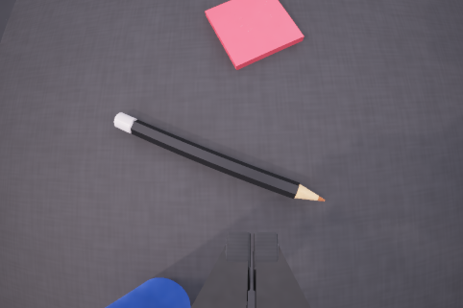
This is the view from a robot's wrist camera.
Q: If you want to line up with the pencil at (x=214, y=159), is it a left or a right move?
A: Left
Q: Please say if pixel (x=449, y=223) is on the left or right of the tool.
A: Right
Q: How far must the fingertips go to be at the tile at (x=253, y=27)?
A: Approx. 14.5 cm
